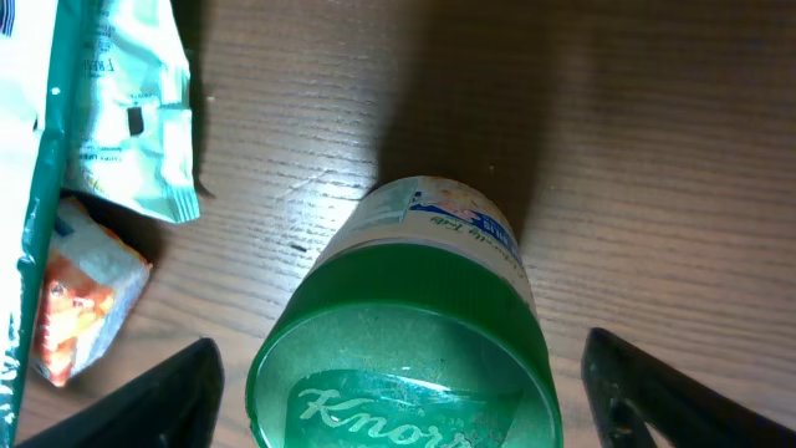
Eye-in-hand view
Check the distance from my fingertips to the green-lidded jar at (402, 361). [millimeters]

approximately 21mm

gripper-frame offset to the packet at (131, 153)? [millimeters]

left by 93mm; up by 34mm; forward by 66mm

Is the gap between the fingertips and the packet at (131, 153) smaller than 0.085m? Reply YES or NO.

NO

